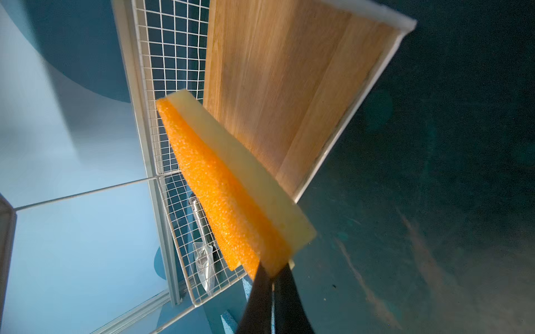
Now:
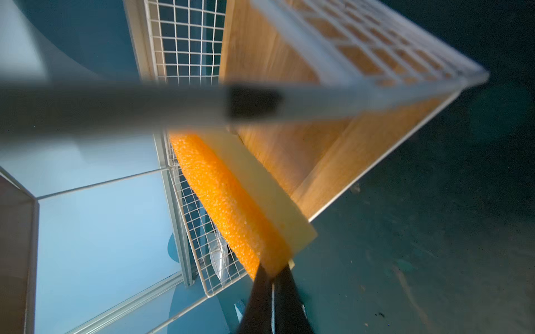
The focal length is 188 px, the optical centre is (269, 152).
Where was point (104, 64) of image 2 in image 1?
[98, 80]
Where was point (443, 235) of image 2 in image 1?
[363, 205]
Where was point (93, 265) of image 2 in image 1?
[75, 280]
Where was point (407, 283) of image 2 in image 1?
[346, 251]
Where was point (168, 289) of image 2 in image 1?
[154, 310]
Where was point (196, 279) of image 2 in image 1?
[184, 296]
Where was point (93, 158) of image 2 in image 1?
[82, 167]
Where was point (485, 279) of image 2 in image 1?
[389, 234]
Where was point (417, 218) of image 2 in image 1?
[346, 194]
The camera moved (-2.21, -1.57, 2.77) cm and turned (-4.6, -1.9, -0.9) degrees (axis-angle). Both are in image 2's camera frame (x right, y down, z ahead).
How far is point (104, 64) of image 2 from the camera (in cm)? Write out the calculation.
Match in image 1: (98, 80)
Lens distortion: small
With the camera's turn undone = (98, 80) rotated by (4.6, 1.9, 0.9) degrees = (105, 62)
Parallax in y = 62 - 64 = -2 px, too small to triangulate
Depth ~ 24.8 cm
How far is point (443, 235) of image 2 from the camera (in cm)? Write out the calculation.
Match in image 1: (363, 205)
Lens distortion: small
With the camera's turn undone = (363, 205) rotated by (4.6, 1.9, 0.9) degrees = (368, 191)
Parallax in x = 368 - 443 = -75 px
Pixels from centre = 368 - 269 = 99 px
Depth = (focal length * move right - pixels from centre * move ahead) / parallax = (188 * (-2.21) - 99 * 2.77) / (-75) = (-415.48 - 274.23) / (-75) = -689.71 / (-75) = 9.2 cm
